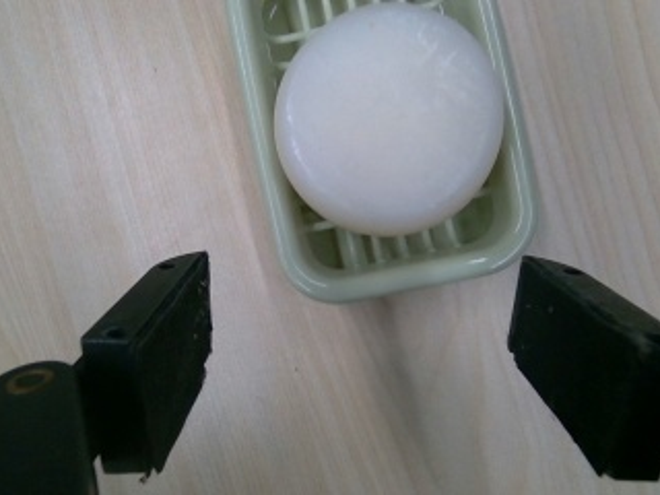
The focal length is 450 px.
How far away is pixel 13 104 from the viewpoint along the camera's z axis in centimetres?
17.8

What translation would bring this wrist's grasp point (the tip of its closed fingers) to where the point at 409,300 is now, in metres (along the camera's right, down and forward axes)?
(0.026, 0.012, 0.064)

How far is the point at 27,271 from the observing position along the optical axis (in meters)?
0.179

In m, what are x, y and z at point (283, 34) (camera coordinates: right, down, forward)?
(-0.017, -0.078, 0.163)

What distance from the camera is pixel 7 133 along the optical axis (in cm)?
17.8

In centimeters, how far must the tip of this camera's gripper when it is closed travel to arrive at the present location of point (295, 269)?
3.6

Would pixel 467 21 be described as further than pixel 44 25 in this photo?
No

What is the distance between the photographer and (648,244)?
0.175 meters

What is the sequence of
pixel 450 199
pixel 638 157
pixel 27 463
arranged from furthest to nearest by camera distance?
pixel 638 157
pixel 450 199
pixel 27 463

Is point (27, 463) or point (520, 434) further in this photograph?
point (520, 434)

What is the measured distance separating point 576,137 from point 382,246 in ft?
0.292

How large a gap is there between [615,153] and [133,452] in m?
0.190

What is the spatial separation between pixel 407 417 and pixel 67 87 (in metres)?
0.191

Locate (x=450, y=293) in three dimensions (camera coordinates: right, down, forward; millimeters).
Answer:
(47, 18, 176)

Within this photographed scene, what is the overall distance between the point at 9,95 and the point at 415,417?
0.210 metres

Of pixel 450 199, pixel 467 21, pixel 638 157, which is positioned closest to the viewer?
pixel 450 199

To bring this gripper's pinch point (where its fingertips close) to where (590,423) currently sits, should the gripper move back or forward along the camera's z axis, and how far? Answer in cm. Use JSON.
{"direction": "back", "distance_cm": 3.8}

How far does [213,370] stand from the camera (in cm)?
17.8

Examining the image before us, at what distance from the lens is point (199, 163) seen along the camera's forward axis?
0.177 meters

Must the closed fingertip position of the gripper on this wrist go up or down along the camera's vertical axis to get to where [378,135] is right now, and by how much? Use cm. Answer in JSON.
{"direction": "up", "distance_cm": 3.9}

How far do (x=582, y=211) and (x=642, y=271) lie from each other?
3.2 cm

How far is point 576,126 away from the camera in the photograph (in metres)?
0.176

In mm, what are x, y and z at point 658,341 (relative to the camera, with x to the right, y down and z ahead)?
(48, 14, 66)

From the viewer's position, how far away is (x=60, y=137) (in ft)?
0.584

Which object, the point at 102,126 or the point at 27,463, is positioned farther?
the point at 102,126

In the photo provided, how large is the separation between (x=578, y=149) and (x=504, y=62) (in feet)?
0.189

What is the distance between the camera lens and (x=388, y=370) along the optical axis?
17.7cm
